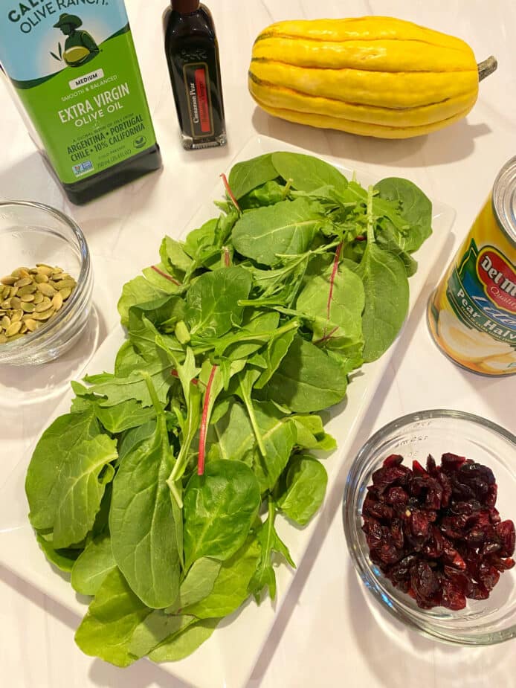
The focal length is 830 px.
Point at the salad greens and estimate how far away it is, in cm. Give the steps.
Position in the image: (222, 402)
Edges: (85, 651), (345, 178)
Size in the image = sqrt((345 - 85)**2 + (651 - 178)**2) = 540 px
Physical size ~ 29.1 cm
Distance = focal length * physical size / size in the image = 830 * 29.1 / 540 = 44.7 cm
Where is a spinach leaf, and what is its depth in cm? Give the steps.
Position in the image: (147, 519)
Edges: (147, 376), (149, 606)
Size in the image = sqrt((149 - 147)**2 + (606 - 376)**2) = 230 px
Physical size ~ 11.5 cm
Distance = focal length * physical size / size in the image = 830 * 11.5 / 230 = 41.5 cm
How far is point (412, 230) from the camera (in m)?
0.511
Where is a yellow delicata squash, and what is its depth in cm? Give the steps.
Position in the image: (364, 76)
Edges: (250, 68), (494, 70)
Size in the image = sqrt((494 - 250)**2 + (70 - 68)**2) = 244 px
Physical size ~ 16.5 cm
Distance = focal length * physical size / size in the image = 830 * 16.5 / 244 = 56.1 cm
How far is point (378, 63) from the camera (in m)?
0.549
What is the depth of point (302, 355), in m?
0.455
